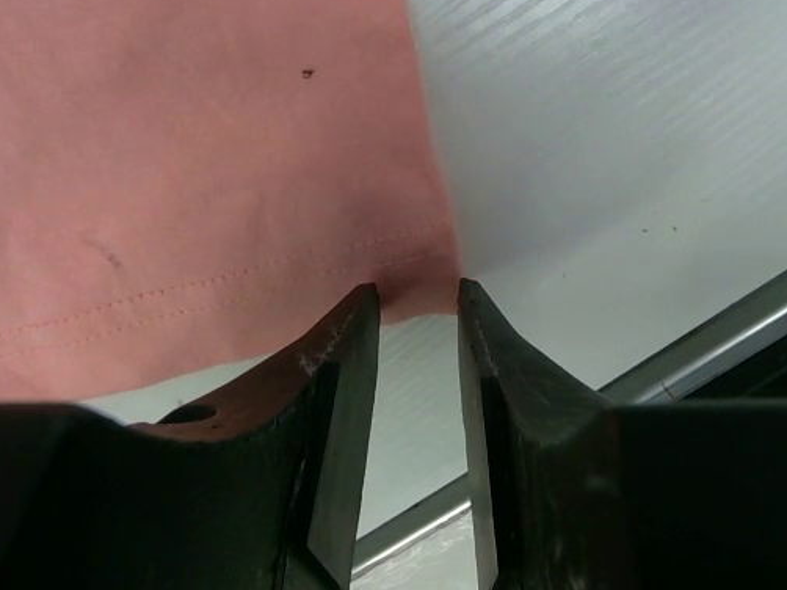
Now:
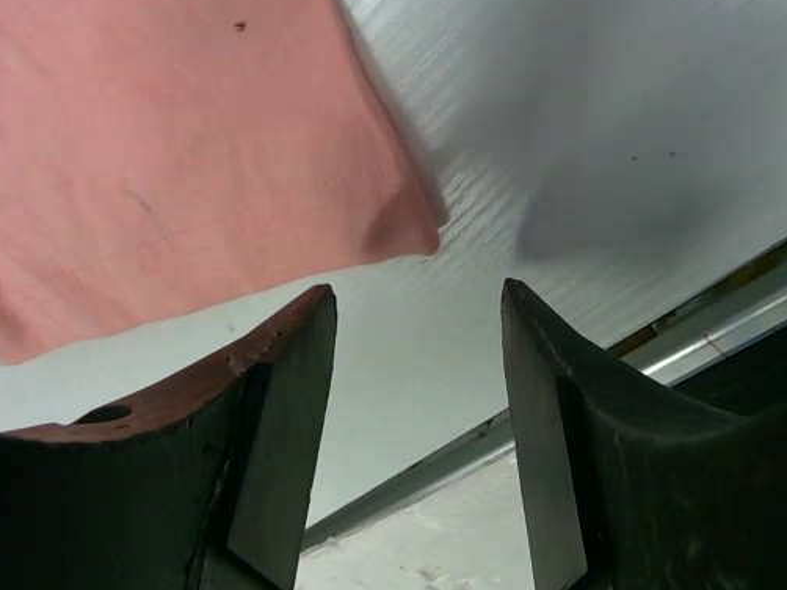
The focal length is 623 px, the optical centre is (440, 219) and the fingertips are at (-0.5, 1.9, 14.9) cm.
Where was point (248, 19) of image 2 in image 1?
[319, 67]
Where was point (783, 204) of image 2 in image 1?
[742, 274]
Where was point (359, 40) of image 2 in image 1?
[433, 101]
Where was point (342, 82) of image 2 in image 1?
[409, 139]
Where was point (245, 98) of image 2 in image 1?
[290, 147]
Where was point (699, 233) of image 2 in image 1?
[678, 296]
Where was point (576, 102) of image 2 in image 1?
[611, 181]
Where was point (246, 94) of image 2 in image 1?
[293, 144]
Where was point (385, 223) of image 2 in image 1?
[415, 285]
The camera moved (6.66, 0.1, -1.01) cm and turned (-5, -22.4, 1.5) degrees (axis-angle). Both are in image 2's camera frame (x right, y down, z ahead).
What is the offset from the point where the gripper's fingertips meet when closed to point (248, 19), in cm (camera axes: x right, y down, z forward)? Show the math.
In image 1: (319, 67)
Lens distortion: small
With the camera's turn undone = (319, 67) rotated by (5, 22.4, -1.5) degrees = (561, 7)
Disparity in x = 561 - 248 = 313 px
Pixels from centre = 561 - 440 = 121 px
Depth = (focal length * move right - pixels from centre * move ahead) / disparity = (623 * 6.66 - 121 * (-1.01)) / 313 = (4149.18 - (-122.21)) / 313 = 4271.39 / 313 = 13.6 cm
Right of the camera = (x - centre x) * depth / focal length = (248 - 440) * 13.6 / 623 = -4.2 cm
Down from the camera = (y - centre y) * depth / focal length = (19 - 219) * 13.6 / 623 = -4.4 cm
From the fingertips = (right, down, depth) - fingertips = (-4.2, -4.4, 13.6) - (-0.5, 1.9, 14.9) = (-3.7, -6.3, -1.3) cm
Between the fingers? no
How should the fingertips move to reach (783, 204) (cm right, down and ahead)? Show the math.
In image 1: (742, 274)
Lens distortion: small
With the camera's turn undone = (742, 274) rotated by (5, 22.4, -1.5) degrees = (1137, 214)
Disparity in x = 1137 - 783 = 354 px
Pixels from centre = 1137 - 440 = 697 px
Depth = (focal length * move right - pixels from centre * move ahead) / disparity = (623 * 6.66 - 697 * (-1.01)) / 354 = (4149.18 - (-703.97)) / 354 = 4853.15 / 354 = 13.7 cm
Right of the camera = (x - centre x) * depth / focal length = (783 - 440) * 13.7 / 623 = 7.5 cm
Down from the camera = (y - centre y) * depth / focal length = (204 - 219) * 13.7 / 623 = -0.3 cm
From the fingertips = (right, down, depth) - fingertips = (7.5, -0.3, 13.7) - (-0.5, 1.9, 14.9) = (8.0, -2.2, -1.2) cm
Between the fingers? no
